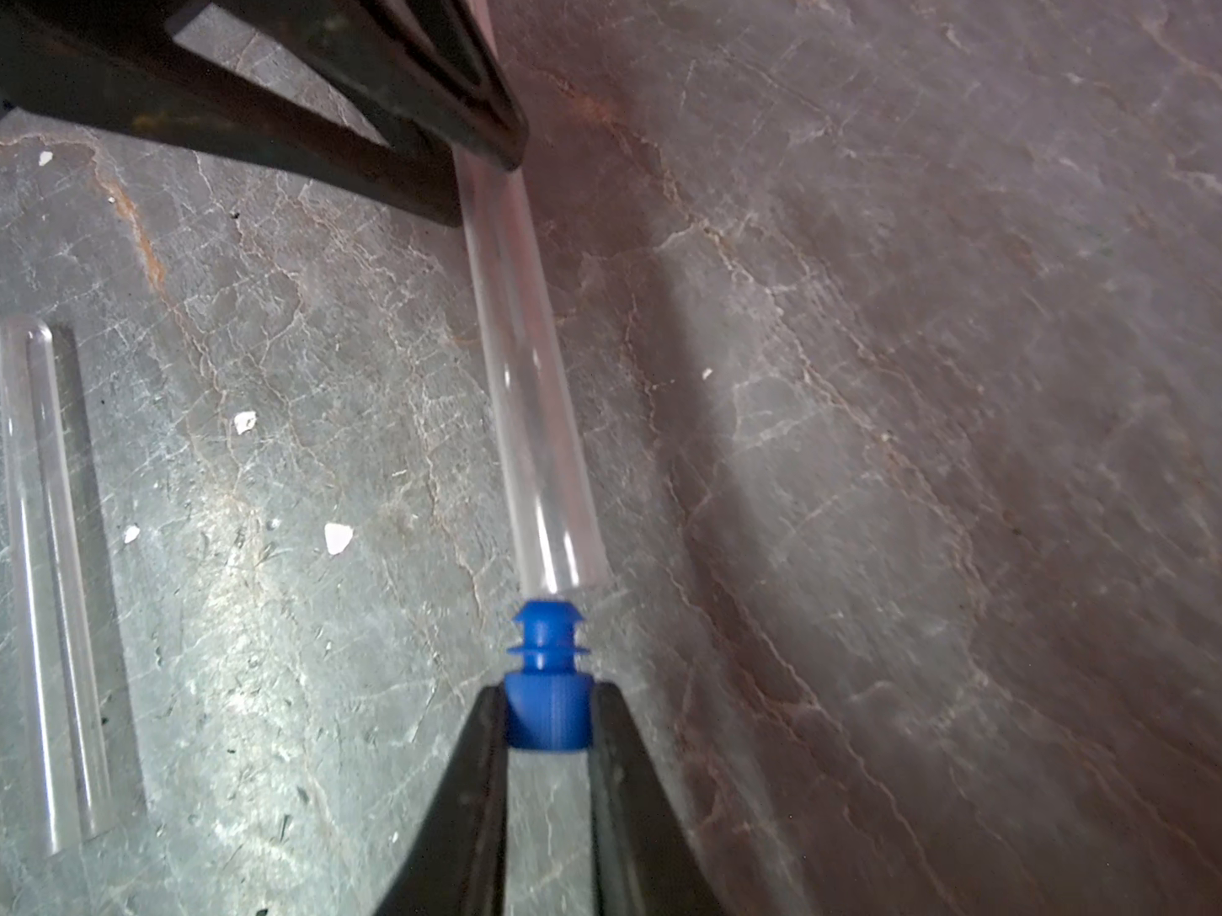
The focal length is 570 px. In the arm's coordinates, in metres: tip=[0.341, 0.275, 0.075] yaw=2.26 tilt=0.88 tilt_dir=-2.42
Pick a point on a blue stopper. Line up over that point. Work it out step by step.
Blue stopper: pixel (542, 624)
Going straight down, the gripper lands at: (545, 727)
Error right in the image: about 0.000 m
Error up in the image: about 0.014 m
Image right, in the arm's axes = (cos(yaw), sin(yaw)) = (cos(2.26), sin(2.26)) = (-0.636, 0.772)
Image up, in the arm's axes = (-sin(yaw), cos(yaw)) = (-0.772, -0.636)
Move = error right * image right + error up * image up = 0.000 * (-0.636, 0.772) + 0.014 * (-0.772, -0.636) = (-0.011, -0.009) m
New position = tip + move = (0.341, 0.275) + (-0.011, -0.009) = (0.330, 0.266) m
Distance to move = sqrt((-0.011)^2 + (-0.009)^2) = 0.014 m
Lined up before moving (within 0.02 m)? 0.014 < 0.02, so yes
